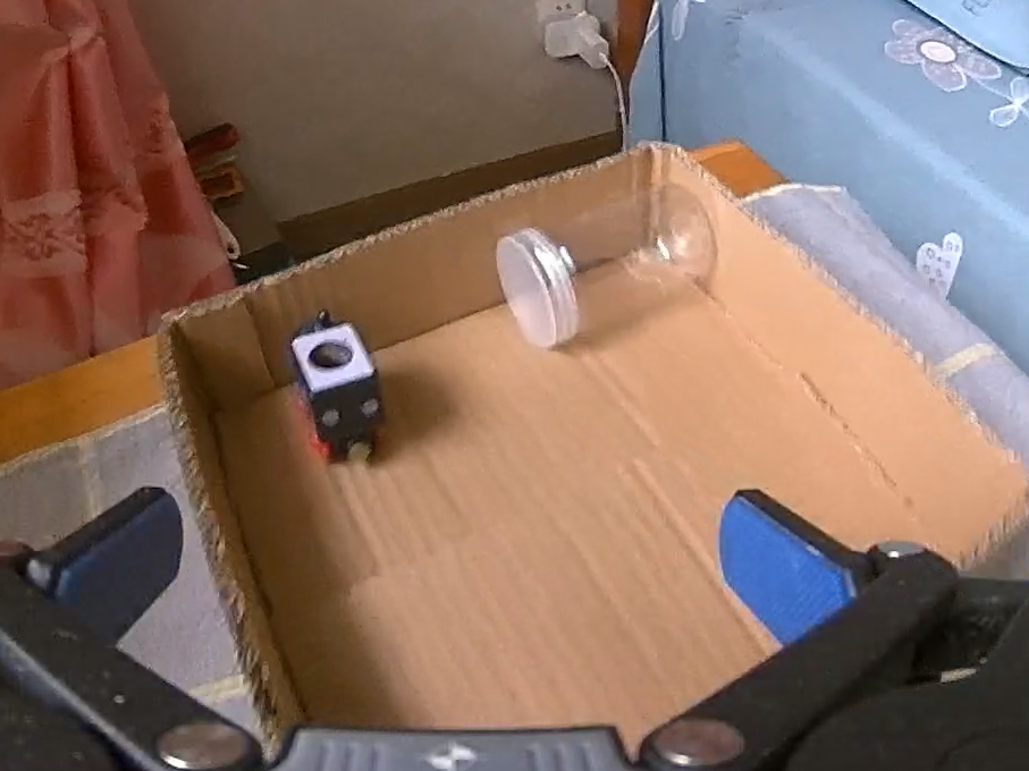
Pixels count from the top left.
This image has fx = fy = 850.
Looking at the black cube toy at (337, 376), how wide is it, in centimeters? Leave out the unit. 3.0
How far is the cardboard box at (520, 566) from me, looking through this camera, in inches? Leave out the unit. 11.9
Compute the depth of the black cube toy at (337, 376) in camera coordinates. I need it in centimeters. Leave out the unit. 31.5
